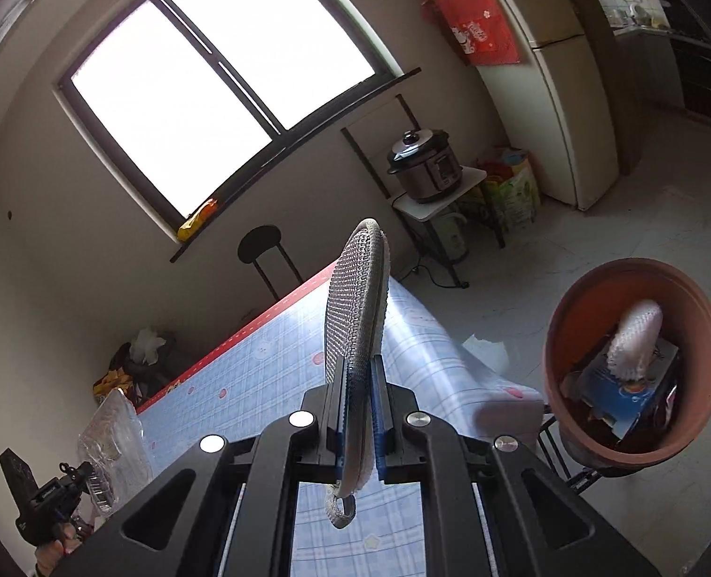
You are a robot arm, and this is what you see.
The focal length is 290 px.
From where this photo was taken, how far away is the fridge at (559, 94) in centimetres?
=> 74.9
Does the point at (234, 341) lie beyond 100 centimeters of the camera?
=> Nope.
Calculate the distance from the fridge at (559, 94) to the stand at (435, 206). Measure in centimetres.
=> 77.0
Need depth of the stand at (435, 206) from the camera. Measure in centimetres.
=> 111.3
